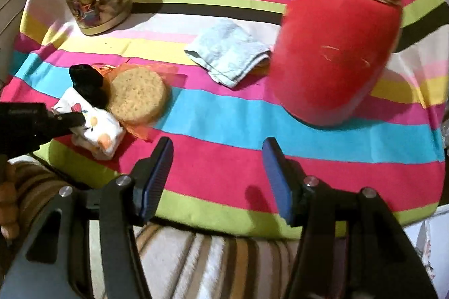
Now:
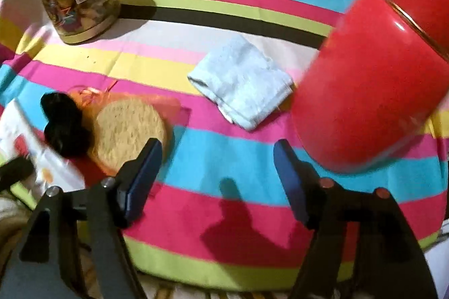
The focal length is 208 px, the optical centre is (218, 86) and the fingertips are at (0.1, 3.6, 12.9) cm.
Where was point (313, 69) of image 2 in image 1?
[280, 34]
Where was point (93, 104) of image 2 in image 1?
[109, 74]
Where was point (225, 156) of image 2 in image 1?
[212, 109]
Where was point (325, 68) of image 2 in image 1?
[287, 31]
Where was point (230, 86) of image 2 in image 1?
[215, 54]
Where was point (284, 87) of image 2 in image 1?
[261, 54]
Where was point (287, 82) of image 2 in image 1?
[264, 50]
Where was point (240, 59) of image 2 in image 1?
[226, 35]
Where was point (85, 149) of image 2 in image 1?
[103, 105]
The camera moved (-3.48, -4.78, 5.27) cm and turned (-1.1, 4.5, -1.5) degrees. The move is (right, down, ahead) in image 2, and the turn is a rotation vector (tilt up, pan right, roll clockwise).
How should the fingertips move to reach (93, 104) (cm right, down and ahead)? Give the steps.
Same point in image 1: (109, 74)
Lens distortion: too large to triangulate
Depth by eye ≈ 20.2 cm
Right of the camera ≈ -14.0 cm
Down from the camera ≈ 2.0 cm
From the fingertips = (right, down, depth) - fingertips = (-14.0, 2.0, 20.2) - (0.1, 3.6, 12.9) = (-14.1, -1.6, 7.3) cm
Is that point where the fingertips would close? no
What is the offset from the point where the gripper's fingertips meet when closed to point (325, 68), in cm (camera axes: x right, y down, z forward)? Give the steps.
Same point in image 1: (287, 31)
Lens distortion: too large to triangulate
Depth by eye ≈ 15.6 cm
Right of the camera ≈ 8.9 cm
Down from the camera ≈ -1.5 cm
From the fingertips = (right, down, depth) - fingertips = (8.9, -1.5, 15.6) - (0.1, 3.6, 12.9) = (8.8, -5.1, 2.7) cm
Is that point where the fingertips would close? no
